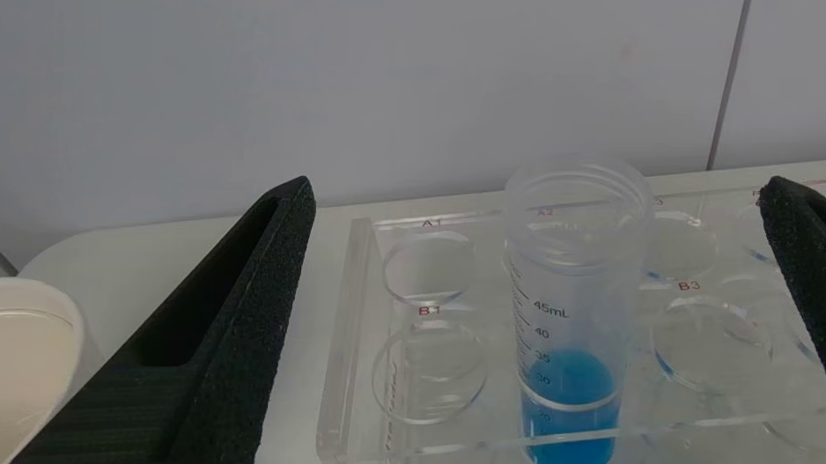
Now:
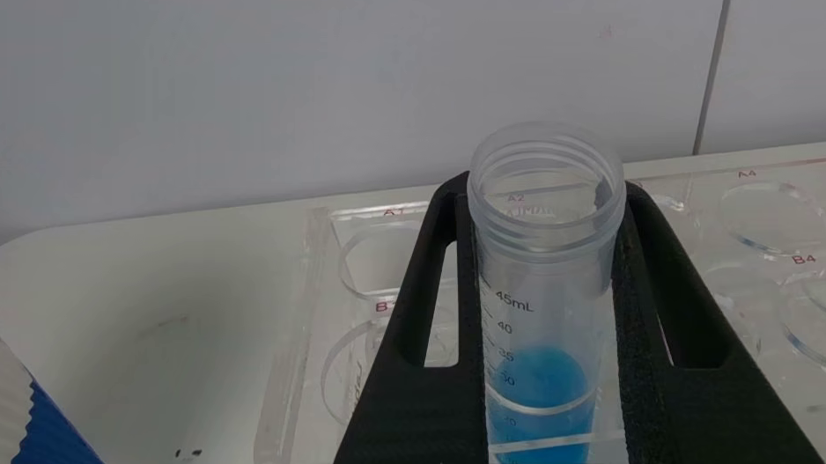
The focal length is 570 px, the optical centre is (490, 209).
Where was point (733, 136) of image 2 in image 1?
[747, 156]
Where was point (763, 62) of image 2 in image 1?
[778, 88]
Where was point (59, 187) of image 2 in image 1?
[113, 192]
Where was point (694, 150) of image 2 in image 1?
[708, 165]
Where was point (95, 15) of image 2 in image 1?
[162, 34]
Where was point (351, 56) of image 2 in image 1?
[396, 76]
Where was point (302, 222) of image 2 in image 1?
[341, 229]
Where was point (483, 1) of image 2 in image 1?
[521, 27]
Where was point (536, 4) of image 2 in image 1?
[570, 32]
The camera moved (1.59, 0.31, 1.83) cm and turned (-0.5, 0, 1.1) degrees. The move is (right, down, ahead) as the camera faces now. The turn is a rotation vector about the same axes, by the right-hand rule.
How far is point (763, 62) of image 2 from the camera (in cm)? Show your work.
In image 1: (778, 88)
Lens distortion: small
Without the rotation = (778, 88) rotated by (0.5, 0, -1.1) degrees = (776, 77)
Parallax in y = 77 - 62 = 15 px
Pixels from centre = 77 - 209 = -132 px
Depth = (focal length · move down - pixels from centre · move ahead) / parallax = (570 · 0.31 - (-132) · 1.83) / 15 = (176.7 - (-241.56)) / 15 = 418.26 / 15 = 27.9 cm
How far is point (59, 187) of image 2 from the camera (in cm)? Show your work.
In image 1: (113, 192)
Lens distortion: small
Without the rotation = (113, 192) rotated by (0.5, 0, -1.1) degrees = (113, 194)
Parallax in x = 113 - 59 = 54 px
Pixels from centre = 113 - 490 = -377 px
Depth = (focal length · move right - pixels from centre · move ahead) / parallax = (570 · 1.59 - (-377) · 1.83) / 54 = (906.3 - (-689.91)) / 54 = 1596.21 / 54 = 29.6 cm
